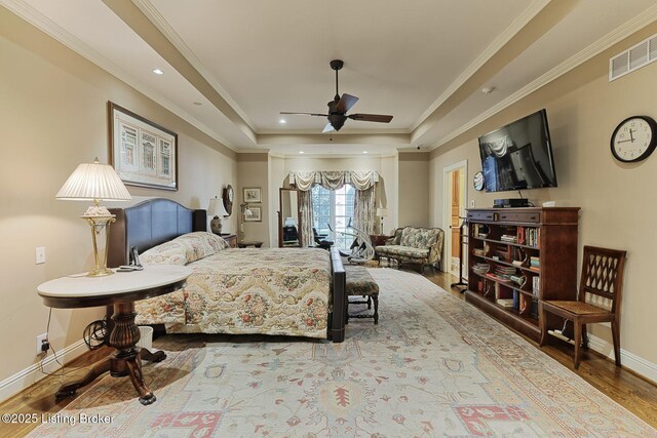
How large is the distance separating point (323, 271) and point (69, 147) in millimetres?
2379

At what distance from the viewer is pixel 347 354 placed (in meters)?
2.70

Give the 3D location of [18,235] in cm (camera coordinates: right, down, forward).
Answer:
(-213, 11, 211)

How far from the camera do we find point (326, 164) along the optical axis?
786 cm

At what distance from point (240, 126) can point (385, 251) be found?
12.4 feet

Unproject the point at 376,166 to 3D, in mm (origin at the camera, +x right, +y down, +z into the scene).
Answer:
(1220, -1338, 7828)

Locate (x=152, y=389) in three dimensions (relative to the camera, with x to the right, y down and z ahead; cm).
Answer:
(-125, 121, 217)

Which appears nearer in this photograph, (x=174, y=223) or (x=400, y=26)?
(x=400, y=26)

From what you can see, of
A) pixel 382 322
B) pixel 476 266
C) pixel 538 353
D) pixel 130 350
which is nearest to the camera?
pixel 130 350

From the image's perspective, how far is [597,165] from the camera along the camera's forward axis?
2.72 metres

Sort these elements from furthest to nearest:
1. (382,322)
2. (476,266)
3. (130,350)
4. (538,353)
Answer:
1. (476,266)
2. (382,322)
3. (538,353)
4. (130,350)

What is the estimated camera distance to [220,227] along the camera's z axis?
5332mm

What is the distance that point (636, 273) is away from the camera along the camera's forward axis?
2.39 metres

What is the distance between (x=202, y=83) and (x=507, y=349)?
14.3 feet

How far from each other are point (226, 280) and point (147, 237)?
110cm

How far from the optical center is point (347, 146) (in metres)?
6.80

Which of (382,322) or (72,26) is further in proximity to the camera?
(382,322)

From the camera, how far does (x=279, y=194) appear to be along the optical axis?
7.78 meters

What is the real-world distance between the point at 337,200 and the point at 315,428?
653 cm

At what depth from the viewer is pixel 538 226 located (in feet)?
9.65

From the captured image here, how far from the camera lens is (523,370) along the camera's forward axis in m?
2.41

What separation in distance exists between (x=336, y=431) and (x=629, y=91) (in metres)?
3.29
